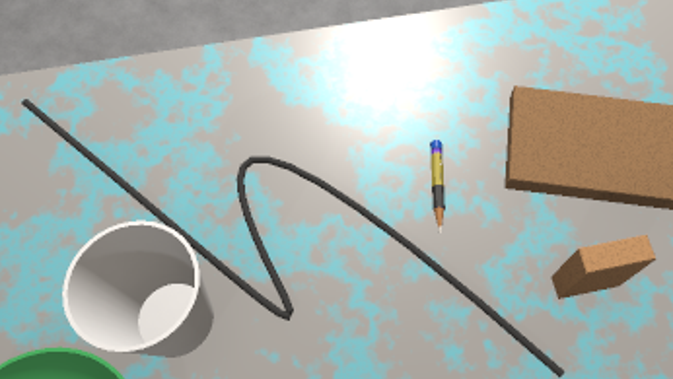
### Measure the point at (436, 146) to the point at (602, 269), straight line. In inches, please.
7.3 inches

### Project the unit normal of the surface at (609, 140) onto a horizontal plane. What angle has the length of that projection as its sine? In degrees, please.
0 degrees

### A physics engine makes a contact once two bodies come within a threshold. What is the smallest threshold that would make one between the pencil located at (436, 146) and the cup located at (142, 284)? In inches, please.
7.7 inches

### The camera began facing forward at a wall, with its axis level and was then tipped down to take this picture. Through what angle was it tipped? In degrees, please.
67 degrees

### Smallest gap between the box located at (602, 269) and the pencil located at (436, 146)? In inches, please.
3.9 inches

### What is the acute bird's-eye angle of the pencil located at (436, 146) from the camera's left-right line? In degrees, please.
89 degrees

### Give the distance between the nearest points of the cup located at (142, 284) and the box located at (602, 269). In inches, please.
10.7 inches

